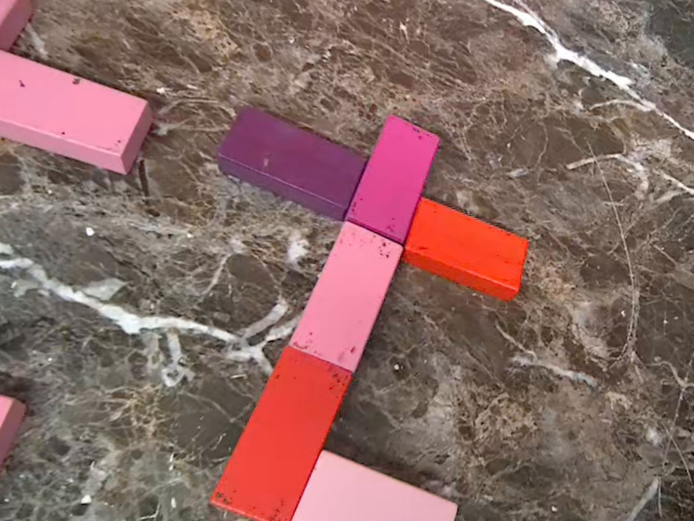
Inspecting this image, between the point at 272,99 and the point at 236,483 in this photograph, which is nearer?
the point at 236,483

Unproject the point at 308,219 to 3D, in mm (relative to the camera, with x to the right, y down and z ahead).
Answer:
(-14, -18, 305)

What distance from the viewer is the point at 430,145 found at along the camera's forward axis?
311 millimetres

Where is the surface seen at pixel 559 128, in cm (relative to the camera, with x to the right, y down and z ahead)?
(12.9, -7.5, 34.7)

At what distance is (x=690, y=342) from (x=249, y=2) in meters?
0.297

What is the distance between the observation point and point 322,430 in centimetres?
25.6

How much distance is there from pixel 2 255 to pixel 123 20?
117 millimetres

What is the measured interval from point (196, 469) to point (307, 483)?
4.4cm

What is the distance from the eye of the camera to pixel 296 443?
253 mm

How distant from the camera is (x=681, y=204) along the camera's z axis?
0.339 meters

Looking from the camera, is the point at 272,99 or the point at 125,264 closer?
the point at 125,264

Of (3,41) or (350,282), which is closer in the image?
(350,282)

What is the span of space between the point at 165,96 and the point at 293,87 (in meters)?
0.058

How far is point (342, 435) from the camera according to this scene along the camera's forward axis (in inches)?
10.64

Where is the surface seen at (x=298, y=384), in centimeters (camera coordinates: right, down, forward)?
(-1.6, 4.8, 26.2)

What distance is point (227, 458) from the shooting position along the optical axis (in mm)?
263

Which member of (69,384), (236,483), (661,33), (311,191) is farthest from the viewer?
(661,33)

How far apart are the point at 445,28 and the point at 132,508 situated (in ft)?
0.902

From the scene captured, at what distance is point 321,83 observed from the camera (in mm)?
334

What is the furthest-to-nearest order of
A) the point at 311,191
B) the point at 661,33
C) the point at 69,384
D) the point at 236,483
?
the point at 661,33
the point at 311,191
the point at 69,384
the point at 236,483

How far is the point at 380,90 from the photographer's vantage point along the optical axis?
13.31 inches

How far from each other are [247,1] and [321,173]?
107 mm

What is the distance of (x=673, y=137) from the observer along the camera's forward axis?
358 mm
